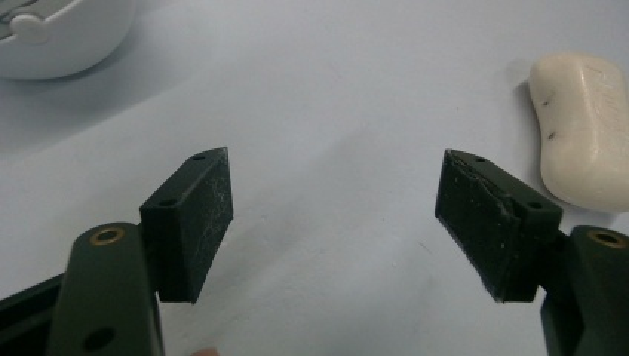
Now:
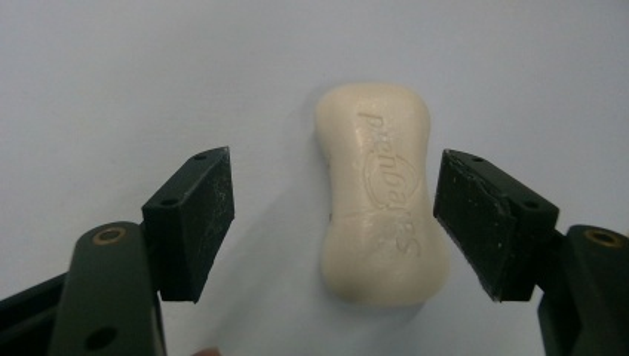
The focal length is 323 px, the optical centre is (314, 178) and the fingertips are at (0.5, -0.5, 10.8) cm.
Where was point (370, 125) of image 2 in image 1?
[594, 75]
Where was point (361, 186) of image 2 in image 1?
[591, 111]
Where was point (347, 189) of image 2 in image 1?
[577, 113]
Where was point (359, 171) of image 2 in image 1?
[589, 102]
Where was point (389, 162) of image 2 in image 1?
[610, 100]
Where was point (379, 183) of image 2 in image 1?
[605, 111]
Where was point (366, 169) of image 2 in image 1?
[594, 101]
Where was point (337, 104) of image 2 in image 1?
[562, 59]
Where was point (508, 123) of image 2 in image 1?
out of view
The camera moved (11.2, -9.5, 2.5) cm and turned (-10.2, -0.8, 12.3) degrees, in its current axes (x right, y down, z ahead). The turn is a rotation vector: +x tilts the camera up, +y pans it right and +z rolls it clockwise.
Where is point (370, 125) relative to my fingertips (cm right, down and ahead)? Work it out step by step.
In image 1: (594, 75)
Lens distortion: small
With the camera's turn undone = (594, 75) rotated by (10.2, 0.8, -12.3) degrees = (592, -61)
Shift in x = 592 − 370 = 222 px
Pixels from centre = 592 − 314 = 278 px
Depth = (focal length × move right − pixels from centre × move ahead) / shift = (323 × 11.2 − 278 × 2.5) / 222 = (3617.6 − 695) / 222 = 2922.6 / 222 = 13.2 cm
Right of the camera = (x − centre x) × depth / focal length = (370 − 314) × 13.2 / 323 = 2.3 cm
Down from the camera = (y − centre y) × depth / focal length = (125 − 178) × 13.2 / 323 = -2.2 cm
Offset = (right, down, depth) − fingertips = (2.3, -2.2, 13.2) − (0.5, -0.5, 10.8) = (1.8, -1.7, 2.4) cm
Is that point where the fingertips would close? no
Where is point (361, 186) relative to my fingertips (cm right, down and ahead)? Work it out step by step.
In image 1: (591, 111)
Lens distortion: small
With the camera's turn undone = (591, 111) rotated by (10.2, 0.8, -12.3) degrees = (591, -18)
Shift in x = 591 − 361 = 230 px
Pixels from centre = 591 − 314 = 277 px
Depth = (focal length × move right − pixels from centre × move ahead) / shift = (323 × 11.2 − 277 × 2.5) / 230 = (3617.6 − 692.5) / 230 = 2925.1 / 230 = 12.7 cm
Right of the camera = (x − centre x) × depth / focal length = (361 − 314) × 12.7 / 323 = 1.8 cm
Down from the camera = (y − centre y) × depth / focal length = (186 − 178) × 12.7 / 323 = 0.3 cm
Offset = (right, down, depth) − fingertips = (1.8, 0.3, 12.7) − (0.5, -0.5, 10.8) = (1.3, 0.8, 1.9) cm
Is that point where the fingertips would close? no
